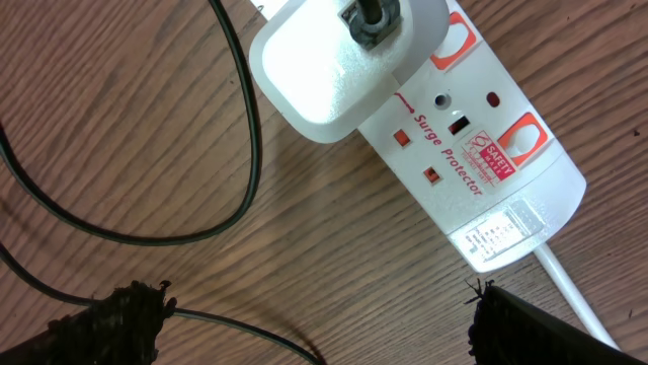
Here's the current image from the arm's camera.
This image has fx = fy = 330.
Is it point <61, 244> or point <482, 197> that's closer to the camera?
The nearer to the camera, of point <61, 244> and point <482, 197>, is point <482, 197>.
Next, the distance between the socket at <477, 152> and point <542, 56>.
The direct distance between the socket at <477, 152> and point <542, 56> works out to 0.059 meters.
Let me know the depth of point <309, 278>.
The photo places point <309, 278> at a depth of 0.207 meters.
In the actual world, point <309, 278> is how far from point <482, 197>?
Going straight from point <309, 278> to point <482, 197> covers 0.113 meters.
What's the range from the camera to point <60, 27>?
By my estimate, point <60, 27> is 0.181 meters from the camera.
